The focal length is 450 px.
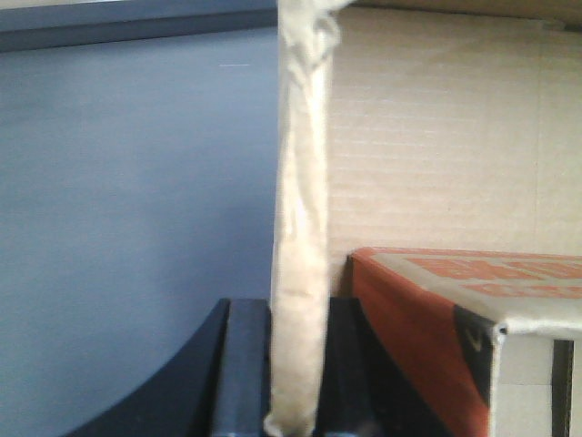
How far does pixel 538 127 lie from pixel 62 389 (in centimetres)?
47.1

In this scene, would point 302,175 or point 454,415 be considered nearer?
point 302,175

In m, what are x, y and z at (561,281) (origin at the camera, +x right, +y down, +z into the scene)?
(0.100, 0.029, 0.161)

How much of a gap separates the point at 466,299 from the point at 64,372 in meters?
0.454

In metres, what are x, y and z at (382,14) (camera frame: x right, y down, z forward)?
(0.059, -0.106, 0.260)

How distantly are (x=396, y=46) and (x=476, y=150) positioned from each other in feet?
0.255

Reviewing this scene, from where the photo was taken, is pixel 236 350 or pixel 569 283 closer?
pixel 236 350

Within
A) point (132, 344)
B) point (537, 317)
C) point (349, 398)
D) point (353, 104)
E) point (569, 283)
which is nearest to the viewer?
point (349, 398)

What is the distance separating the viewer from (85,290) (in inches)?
19.75

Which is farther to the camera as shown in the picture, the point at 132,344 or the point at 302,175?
the point at 132,344

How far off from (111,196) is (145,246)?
91mm

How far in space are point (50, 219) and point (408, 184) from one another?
461 millimetres

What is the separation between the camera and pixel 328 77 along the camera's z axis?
0.273 ft

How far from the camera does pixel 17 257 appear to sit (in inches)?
20.28

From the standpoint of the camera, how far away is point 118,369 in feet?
1.526

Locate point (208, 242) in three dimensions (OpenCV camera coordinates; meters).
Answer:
(-0.089, 0.054, 0.556)

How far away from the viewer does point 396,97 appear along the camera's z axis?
258 mm

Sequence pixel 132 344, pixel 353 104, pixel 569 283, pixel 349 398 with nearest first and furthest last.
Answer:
pixel 349 398 < pixel 569 283 < pixel 353 104 < pixel 132 344

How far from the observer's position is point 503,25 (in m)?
0.270

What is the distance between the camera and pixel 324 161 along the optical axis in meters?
0.085

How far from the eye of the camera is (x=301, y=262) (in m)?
0.084

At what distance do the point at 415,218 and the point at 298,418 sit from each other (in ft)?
0.649

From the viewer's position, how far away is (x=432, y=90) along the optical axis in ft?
0.863
